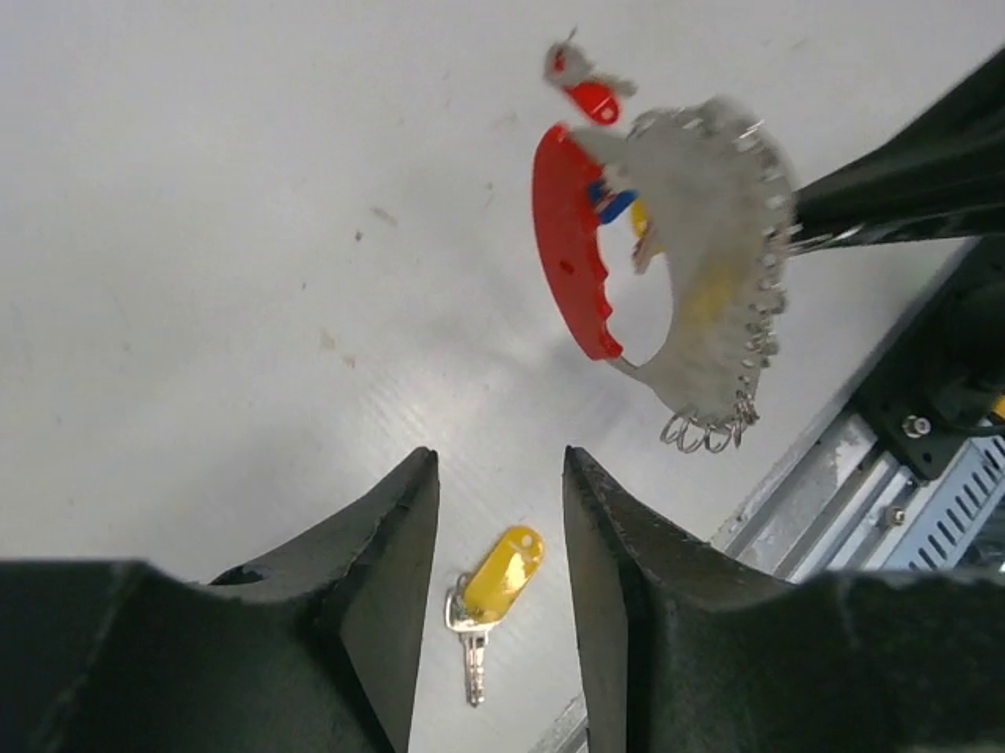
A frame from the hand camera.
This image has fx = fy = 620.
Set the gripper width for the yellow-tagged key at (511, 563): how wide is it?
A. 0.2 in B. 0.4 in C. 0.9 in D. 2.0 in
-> C
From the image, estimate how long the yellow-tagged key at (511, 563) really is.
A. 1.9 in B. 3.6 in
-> A
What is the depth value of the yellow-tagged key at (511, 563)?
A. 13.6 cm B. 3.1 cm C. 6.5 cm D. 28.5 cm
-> D
